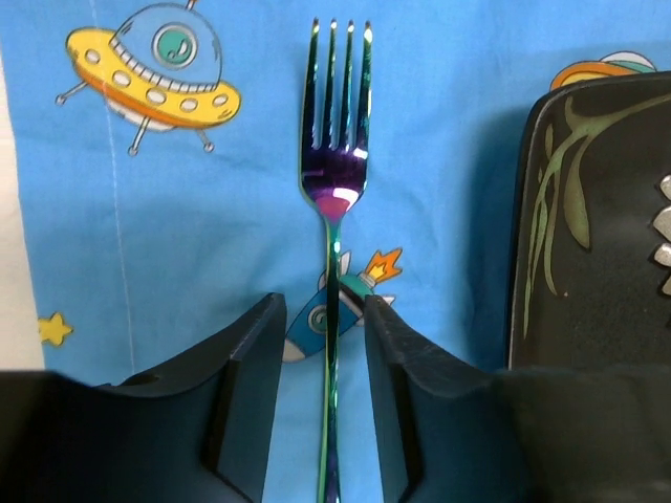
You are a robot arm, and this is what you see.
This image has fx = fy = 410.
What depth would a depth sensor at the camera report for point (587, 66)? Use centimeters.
14.7

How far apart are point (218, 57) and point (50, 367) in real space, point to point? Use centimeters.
12.5

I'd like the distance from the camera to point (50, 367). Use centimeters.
14.7

